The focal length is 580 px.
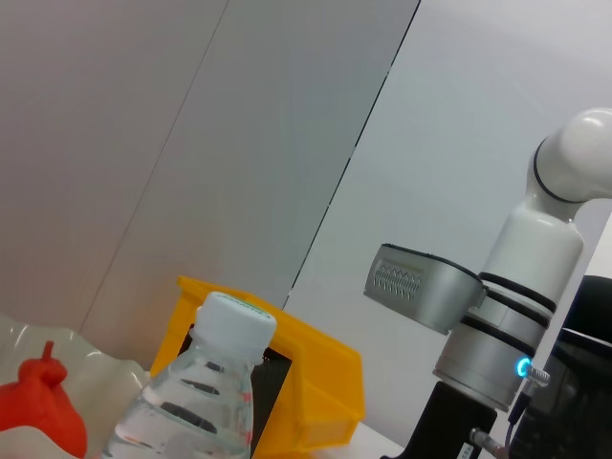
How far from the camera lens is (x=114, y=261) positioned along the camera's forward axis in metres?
0.624

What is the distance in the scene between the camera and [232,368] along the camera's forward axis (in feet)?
0.759

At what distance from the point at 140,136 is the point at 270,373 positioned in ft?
0.903

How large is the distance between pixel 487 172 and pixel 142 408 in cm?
77.0

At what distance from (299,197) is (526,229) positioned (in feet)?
1.361

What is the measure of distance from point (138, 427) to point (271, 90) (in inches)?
22.46

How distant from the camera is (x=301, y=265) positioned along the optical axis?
3.210 ft

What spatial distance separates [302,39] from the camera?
0.757 metres

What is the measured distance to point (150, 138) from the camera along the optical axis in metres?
0.604

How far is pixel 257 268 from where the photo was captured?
2.838ft

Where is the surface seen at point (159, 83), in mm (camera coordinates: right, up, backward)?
(-141, 149, -588)

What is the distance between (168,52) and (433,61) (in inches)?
20.36

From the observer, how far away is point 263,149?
2.528 ft

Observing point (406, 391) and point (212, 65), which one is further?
point (406, 391)

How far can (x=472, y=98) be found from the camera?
92.4 cm

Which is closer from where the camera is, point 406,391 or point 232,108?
point 232,108

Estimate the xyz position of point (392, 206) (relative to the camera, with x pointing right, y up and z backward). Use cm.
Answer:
(15.1, 4.2, -94.4)

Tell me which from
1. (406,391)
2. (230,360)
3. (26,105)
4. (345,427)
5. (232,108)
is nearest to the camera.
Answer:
(230,360)

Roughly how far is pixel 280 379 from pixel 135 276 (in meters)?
0.236

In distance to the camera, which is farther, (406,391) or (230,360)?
(406,391)

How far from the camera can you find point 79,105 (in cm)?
52.4

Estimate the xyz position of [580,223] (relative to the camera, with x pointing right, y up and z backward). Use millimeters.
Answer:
(408, 13, -852)

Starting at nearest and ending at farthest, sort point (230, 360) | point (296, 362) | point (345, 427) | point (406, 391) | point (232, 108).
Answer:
1. point (230, 360)
2. point (296, 362)
3. point (345, 427)
4. point (232, 108)
5. point (406, 391)
